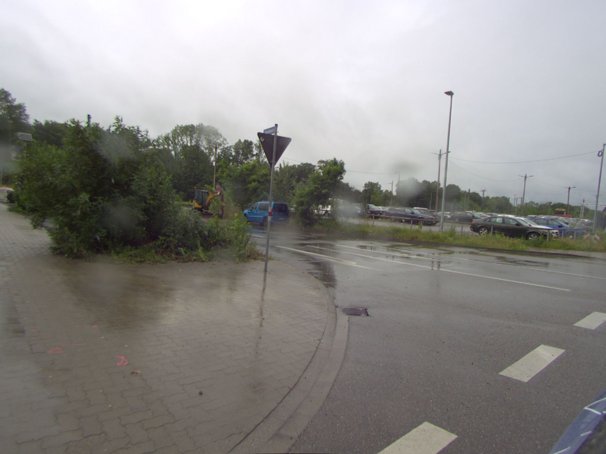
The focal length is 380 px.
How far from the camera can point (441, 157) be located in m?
45.2

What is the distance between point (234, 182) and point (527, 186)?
55769mm

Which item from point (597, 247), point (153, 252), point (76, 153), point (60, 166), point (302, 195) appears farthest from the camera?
point (302, 195)

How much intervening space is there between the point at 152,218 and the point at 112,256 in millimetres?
2216

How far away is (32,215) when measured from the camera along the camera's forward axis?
8.46 m

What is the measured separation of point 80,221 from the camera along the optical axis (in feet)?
26.3

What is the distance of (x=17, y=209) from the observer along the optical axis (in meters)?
8.32

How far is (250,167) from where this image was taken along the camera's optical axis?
33.5 metres

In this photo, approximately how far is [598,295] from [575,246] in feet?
50.6

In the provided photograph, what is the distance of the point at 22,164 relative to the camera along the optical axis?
27.1 ft

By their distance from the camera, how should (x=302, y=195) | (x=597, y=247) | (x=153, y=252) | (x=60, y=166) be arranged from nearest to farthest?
(x=60, y=166) → (x=153, y=252) → (x=597, y=247) → (x=302, y=195)

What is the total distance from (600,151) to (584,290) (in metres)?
20.9

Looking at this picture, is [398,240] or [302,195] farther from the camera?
[302,195]

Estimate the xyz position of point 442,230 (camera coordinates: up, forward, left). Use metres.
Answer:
(-0.23, 23.14, -8.53)

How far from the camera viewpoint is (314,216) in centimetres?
2906

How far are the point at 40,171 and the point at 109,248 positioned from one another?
2131 millimetres

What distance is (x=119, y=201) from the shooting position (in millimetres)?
8224

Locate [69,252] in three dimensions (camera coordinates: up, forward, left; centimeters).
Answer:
(-51, 782, 493)

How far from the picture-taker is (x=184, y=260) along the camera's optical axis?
28.5ft

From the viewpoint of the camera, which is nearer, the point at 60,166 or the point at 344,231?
the point at 60,166

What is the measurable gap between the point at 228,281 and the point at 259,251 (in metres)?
4.06

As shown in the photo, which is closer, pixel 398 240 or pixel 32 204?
pixel 32 204

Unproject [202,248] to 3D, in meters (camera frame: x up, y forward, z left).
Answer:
(-0.52, 9.54, 2.56)
